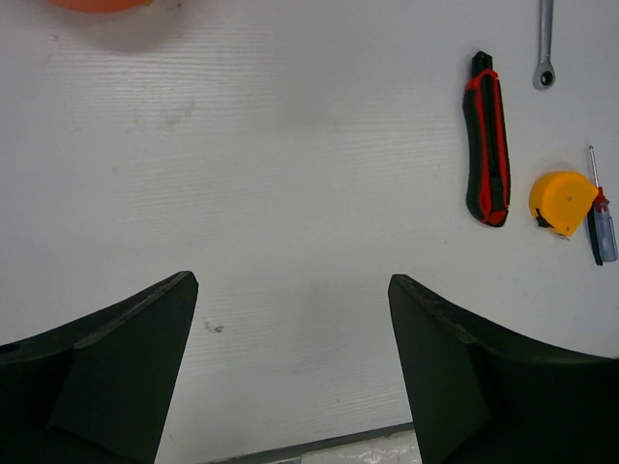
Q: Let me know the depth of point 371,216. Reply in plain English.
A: I'd estimate 352 mm.
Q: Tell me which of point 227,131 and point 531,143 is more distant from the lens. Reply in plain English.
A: Probably point 531,143.
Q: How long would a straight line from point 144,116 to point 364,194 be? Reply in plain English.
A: 198 mm or so.
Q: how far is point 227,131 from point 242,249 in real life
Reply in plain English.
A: Just about 102 mm.
